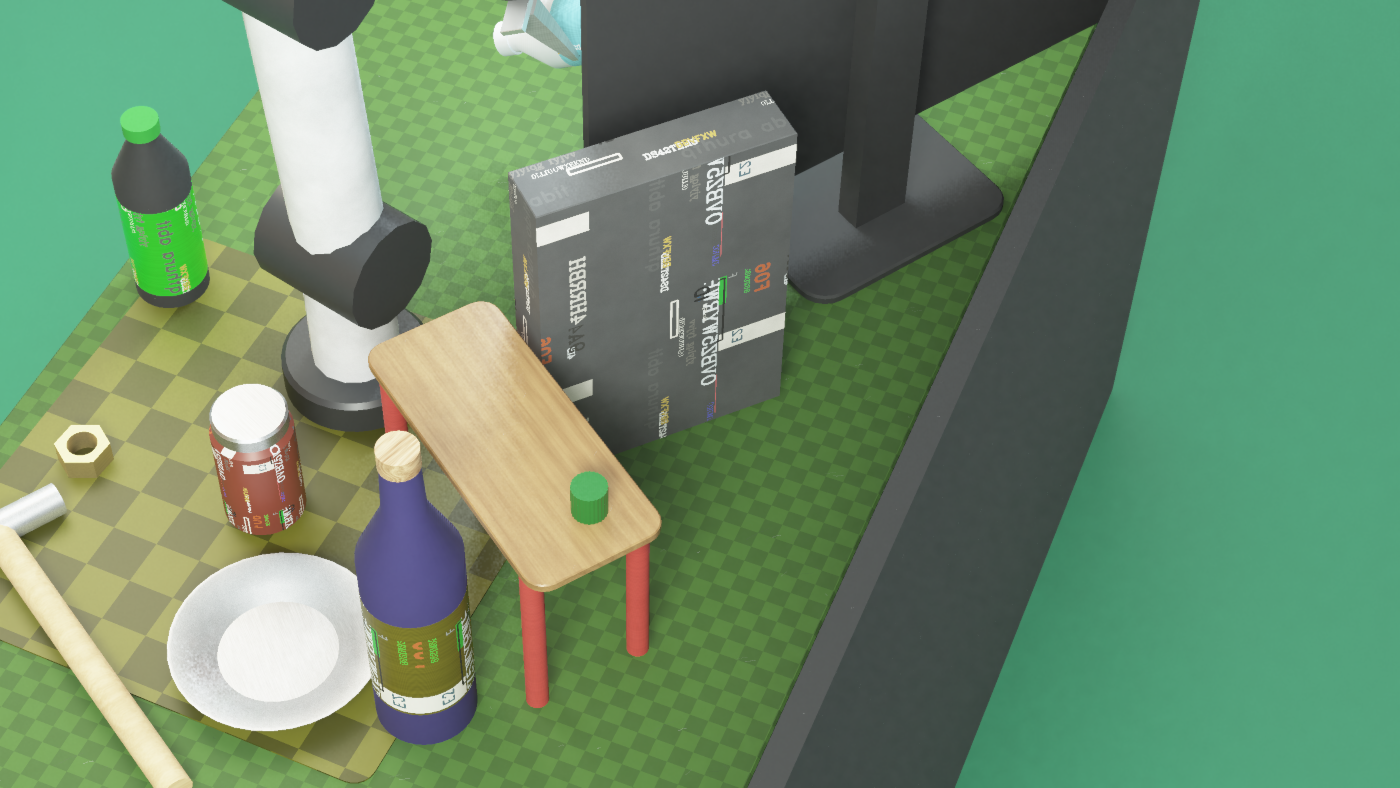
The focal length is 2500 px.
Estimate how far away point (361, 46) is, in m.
2.336
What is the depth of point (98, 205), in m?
3.038
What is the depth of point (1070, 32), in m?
2.238
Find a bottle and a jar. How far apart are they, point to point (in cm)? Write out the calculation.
Bottle: pixel (415, 604), depth ~ 170.8 cm
Jar: pixel (257, 459), depth ~ 188.8 cm
Gap in the image plane ~ 16.9 cm
Depth gap = 188.8 - 170.8 = 18.0 cm
Straight-line distance = sqrt(gap in the image plane**2 + depth gap**2) = sqrt(16.9**2 + 18.0**2) = 24.7 cm
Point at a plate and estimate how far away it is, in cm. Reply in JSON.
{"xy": [271, 642], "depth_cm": 189.5}
